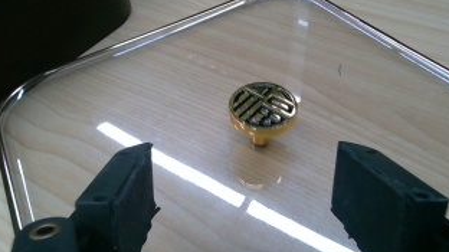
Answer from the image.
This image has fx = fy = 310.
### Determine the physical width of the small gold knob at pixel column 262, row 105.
3.2 centimetres

